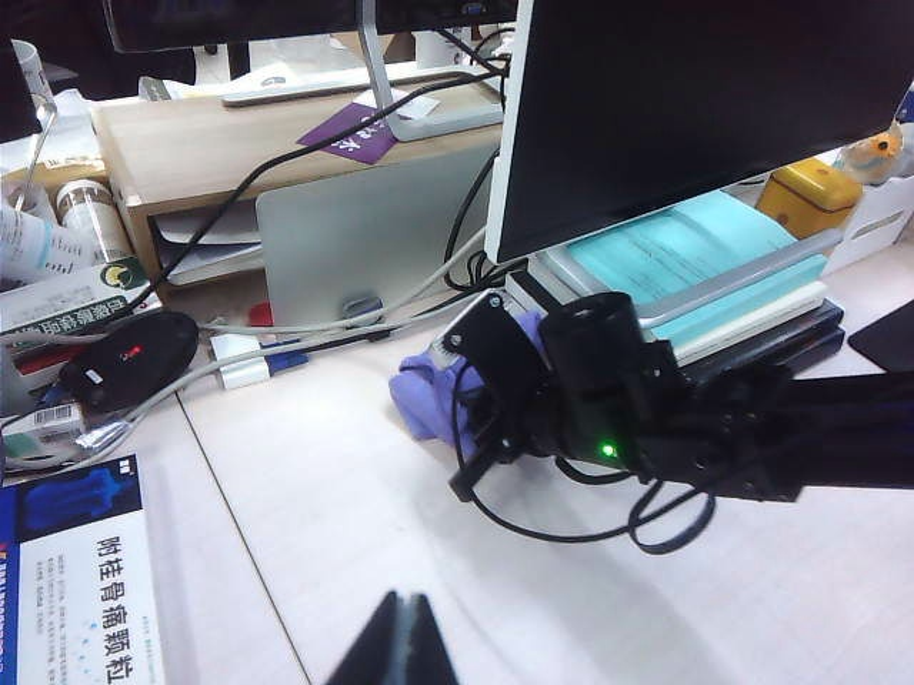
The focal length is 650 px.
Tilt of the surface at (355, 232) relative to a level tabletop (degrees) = 89
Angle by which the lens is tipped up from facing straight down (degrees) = 48
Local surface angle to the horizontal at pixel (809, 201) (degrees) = 89
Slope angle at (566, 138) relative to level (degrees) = 89
